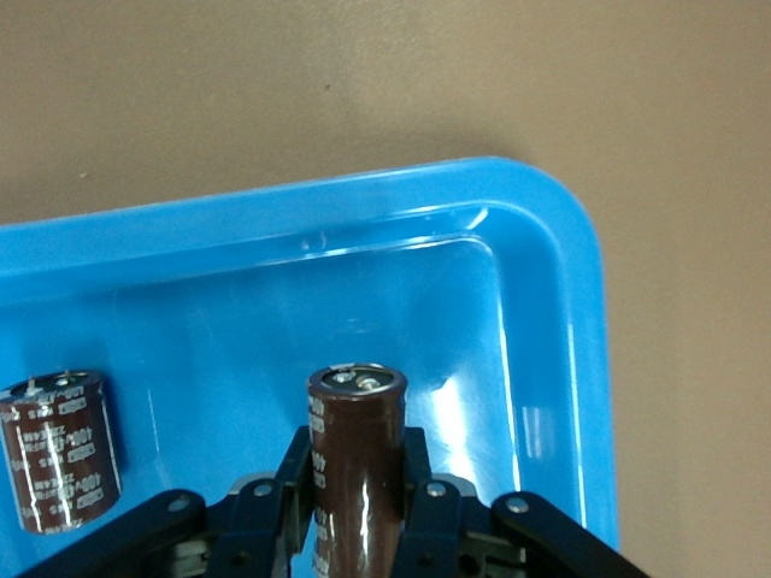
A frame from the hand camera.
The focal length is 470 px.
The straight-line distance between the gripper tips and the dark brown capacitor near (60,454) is ten centimetres.
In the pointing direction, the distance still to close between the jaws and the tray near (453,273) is one centimetre.
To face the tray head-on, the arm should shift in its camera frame up.
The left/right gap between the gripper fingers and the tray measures three centimetres to the right.
